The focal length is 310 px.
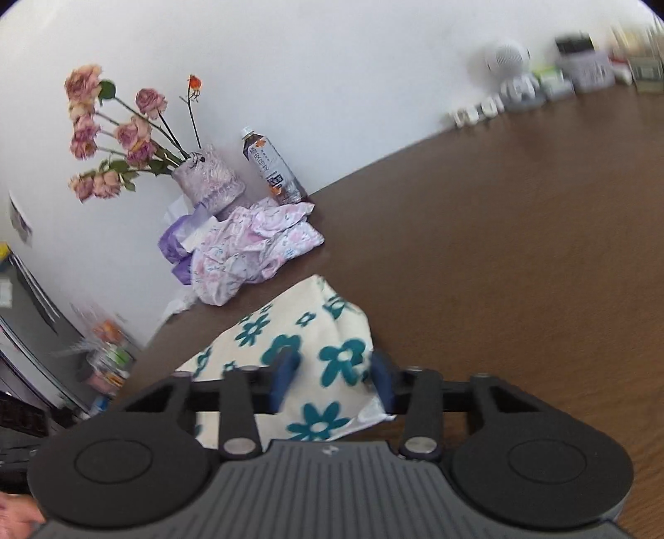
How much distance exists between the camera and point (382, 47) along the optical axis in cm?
46.3

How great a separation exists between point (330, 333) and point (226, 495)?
0.348 ft

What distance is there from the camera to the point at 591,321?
0.125 metres

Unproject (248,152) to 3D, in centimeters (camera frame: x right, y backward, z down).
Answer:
(-17.8, -60.8, -27.4)

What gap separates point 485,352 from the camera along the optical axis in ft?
0.529

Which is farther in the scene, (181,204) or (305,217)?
(181,204)

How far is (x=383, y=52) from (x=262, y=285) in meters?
0.485

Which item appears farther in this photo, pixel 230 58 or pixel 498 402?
pixel 230 58

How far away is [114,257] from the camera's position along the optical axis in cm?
115.3

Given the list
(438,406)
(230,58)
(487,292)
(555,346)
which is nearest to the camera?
(438,406)

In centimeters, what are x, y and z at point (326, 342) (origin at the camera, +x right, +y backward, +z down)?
(-0.3, -14.3, 2.9)

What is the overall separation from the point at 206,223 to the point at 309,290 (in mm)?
496

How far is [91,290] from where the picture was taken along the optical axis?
4.707ft

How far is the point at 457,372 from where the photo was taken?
163 millimetres

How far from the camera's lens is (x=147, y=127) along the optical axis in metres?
0.510

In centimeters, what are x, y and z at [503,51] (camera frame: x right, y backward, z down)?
(28.7, -35.2, -38.4)

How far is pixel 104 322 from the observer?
1.599 metres

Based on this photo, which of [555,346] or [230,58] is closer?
[555,346]

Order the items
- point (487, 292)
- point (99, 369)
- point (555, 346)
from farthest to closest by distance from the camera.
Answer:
1. point (99, 369)
2. point (487, 292)
3. point (555, 346)

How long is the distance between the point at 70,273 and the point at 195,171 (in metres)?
1.562

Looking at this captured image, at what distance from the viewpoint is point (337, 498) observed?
43mm

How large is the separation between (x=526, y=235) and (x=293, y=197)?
1.736 ft

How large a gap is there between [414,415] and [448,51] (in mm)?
622
